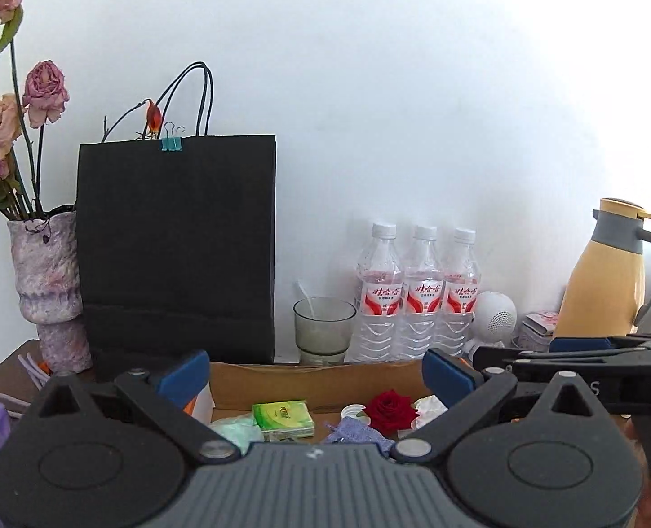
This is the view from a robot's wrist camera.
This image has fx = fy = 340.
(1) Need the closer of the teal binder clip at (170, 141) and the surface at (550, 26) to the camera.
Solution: The teal binder clip at (170, 141) and the surface at (550, 26) differ in depth, and the closer of them is the teal binder clip at (170, 141).
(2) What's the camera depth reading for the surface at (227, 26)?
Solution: Relative to the camera, the surface at (227, 26) sits at a depth of 37.3 centimetres.
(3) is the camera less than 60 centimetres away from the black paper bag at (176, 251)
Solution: Yes.
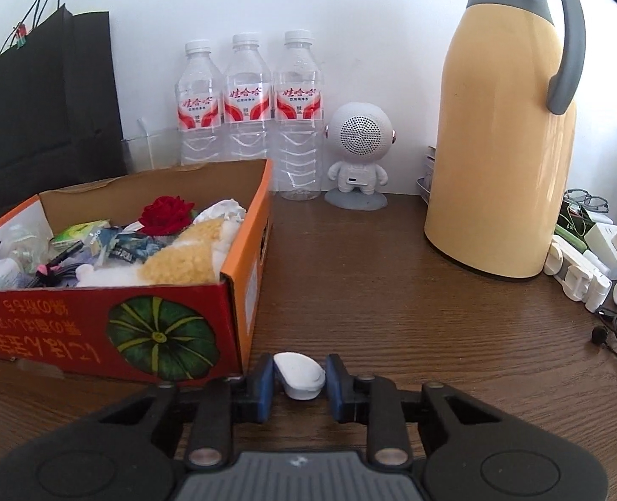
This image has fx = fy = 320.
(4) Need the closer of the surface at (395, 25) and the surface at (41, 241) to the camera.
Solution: The surface at (395, 25) and the surface at (41, 241) differ in depth, and the closer of them is the surface at (41, 241).
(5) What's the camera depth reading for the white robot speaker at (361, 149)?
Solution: Relative to the camera, the white robot speaker at (361, 149) sits at a depth of 36.1 centimetres.
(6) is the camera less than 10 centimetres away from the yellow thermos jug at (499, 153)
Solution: No.
